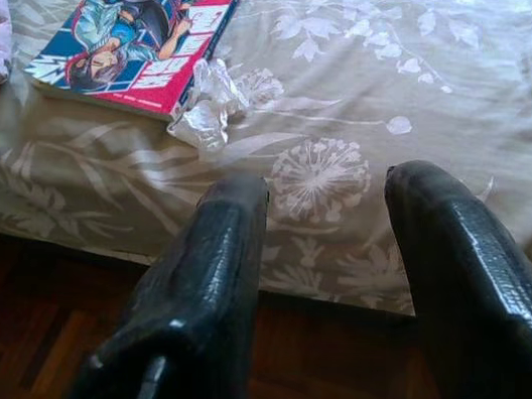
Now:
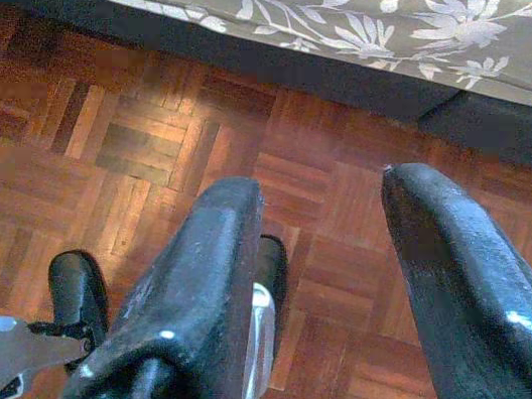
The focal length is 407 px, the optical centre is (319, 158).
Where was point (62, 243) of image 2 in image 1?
out of view
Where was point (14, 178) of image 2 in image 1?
out of view
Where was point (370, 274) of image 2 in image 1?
out of view
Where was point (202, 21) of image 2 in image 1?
hidden
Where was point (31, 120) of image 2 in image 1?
[7, 353]
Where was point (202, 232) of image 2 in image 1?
on the gripper
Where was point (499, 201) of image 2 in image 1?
out of view
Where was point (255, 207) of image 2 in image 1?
on the gripper
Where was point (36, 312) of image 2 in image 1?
out of view
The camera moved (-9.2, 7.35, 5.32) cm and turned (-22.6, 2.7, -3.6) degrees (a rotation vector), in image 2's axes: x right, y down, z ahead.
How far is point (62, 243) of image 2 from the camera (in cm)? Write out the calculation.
Same point in image 1: out of view, so can't triangulate
Depth ≈ 65.8 cm
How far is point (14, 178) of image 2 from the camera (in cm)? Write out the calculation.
Same point in image 1: out of view, so can't triangulate
Depth ≈ 66.3 cm
